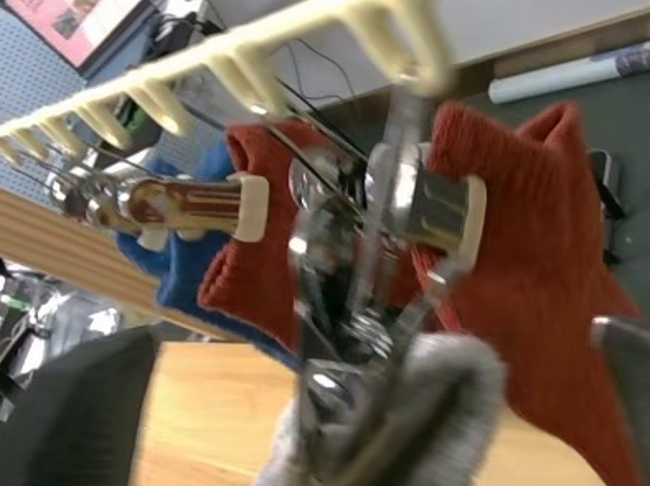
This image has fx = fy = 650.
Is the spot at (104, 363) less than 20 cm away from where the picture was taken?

yes

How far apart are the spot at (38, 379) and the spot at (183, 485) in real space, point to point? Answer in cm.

56.9 cm

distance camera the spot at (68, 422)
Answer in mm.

73 mm

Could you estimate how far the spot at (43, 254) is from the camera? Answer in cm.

42.8 cm

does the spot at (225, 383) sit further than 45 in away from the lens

no

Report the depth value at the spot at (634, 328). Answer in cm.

9.6 cm

